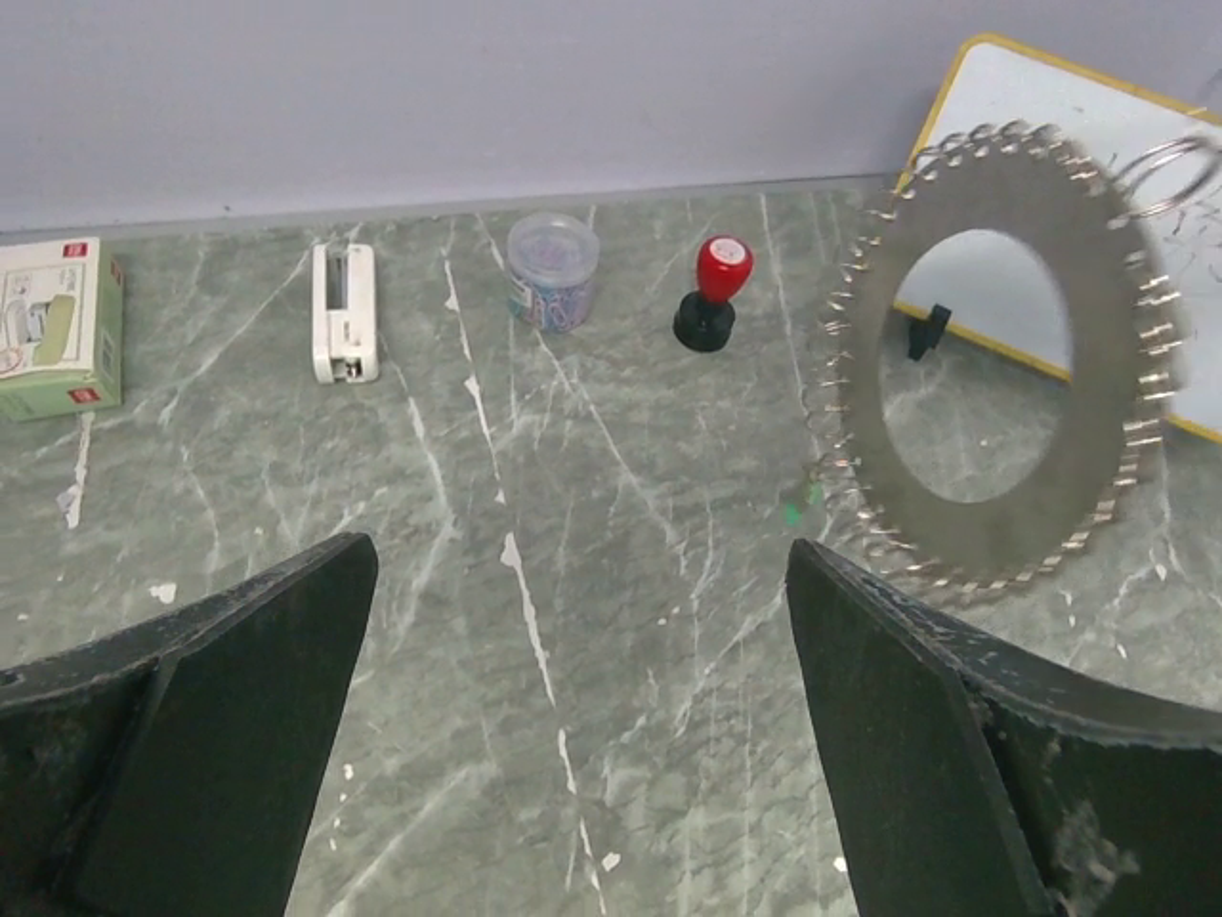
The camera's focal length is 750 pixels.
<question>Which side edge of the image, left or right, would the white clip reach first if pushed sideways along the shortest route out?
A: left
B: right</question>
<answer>A</answer>
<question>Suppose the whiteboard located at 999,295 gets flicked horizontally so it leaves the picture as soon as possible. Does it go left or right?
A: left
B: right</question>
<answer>B</answer>
